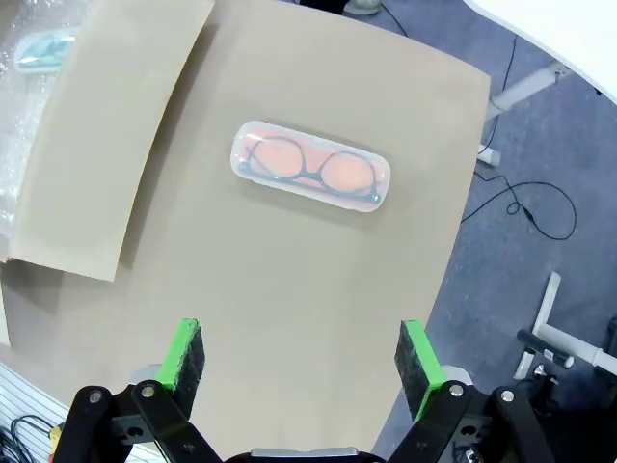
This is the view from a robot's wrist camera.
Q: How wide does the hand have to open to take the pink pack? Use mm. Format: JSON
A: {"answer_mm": 63}
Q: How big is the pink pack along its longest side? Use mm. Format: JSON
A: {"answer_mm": 168}
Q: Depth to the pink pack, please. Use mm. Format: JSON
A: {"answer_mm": 350}
